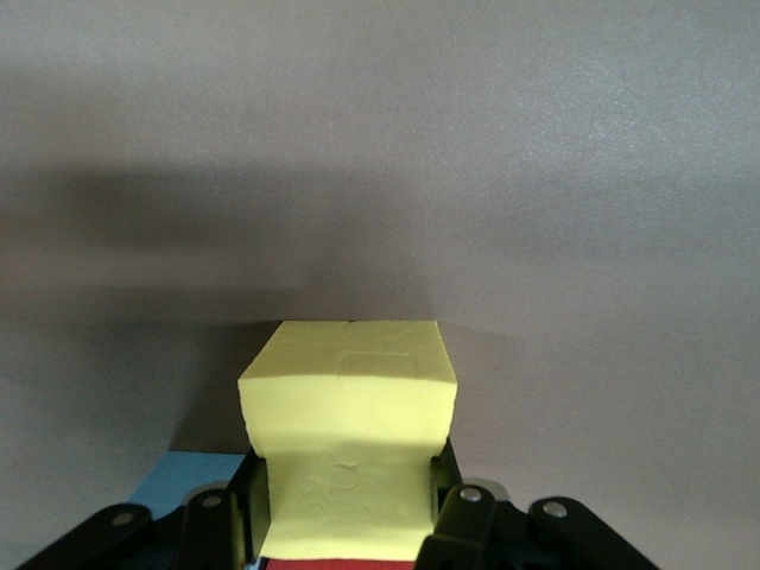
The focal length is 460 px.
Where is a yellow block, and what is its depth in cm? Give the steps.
Pixel: (347, 403)
Opposite edges: (251, 441), (444, 441)
Apparent span = 444 - 251 = 193 px
True span ≈ 5.6 cm
Distance = focal length * true span / apparent span = 460 * 5.6 / 193 = 13.3 cm
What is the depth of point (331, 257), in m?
0.179
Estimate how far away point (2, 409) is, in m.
0.205
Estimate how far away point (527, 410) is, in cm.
19.3
